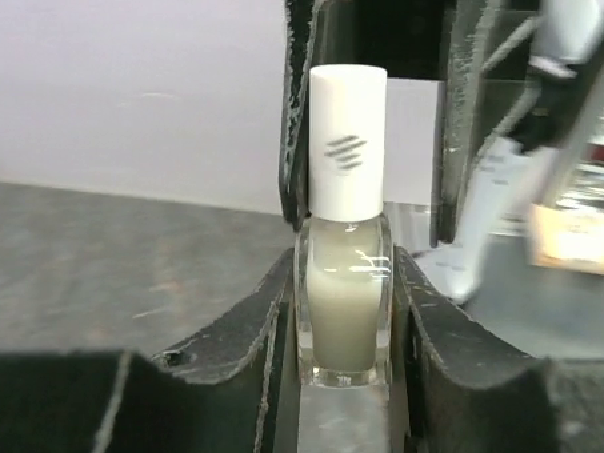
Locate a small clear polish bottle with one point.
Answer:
[346, 299]

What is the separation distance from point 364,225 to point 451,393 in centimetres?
5.8

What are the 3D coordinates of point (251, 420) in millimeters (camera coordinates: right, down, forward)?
(-6, 24, 67)

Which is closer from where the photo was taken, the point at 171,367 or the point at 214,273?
the point at 171,367

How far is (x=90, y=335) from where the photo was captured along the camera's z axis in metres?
0.69

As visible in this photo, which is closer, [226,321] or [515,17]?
[226,321]

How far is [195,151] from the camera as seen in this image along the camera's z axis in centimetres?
87.5

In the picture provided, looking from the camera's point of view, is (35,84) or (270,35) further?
(35,84)

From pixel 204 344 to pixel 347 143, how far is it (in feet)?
0.15

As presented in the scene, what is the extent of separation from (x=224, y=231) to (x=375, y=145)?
75.6cm

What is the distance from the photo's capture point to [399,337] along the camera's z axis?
0.10 m

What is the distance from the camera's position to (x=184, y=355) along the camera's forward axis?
0.08m

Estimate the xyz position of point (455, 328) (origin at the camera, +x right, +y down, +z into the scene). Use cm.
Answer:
(2.7, 1.8, 9.0)

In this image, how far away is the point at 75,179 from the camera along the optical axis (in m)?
0.92

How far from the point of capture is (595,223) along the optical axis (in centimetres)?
81.8

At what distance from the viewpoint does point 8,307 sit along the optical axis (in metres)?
0.71

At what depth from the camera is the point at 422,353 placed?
0.08 meters
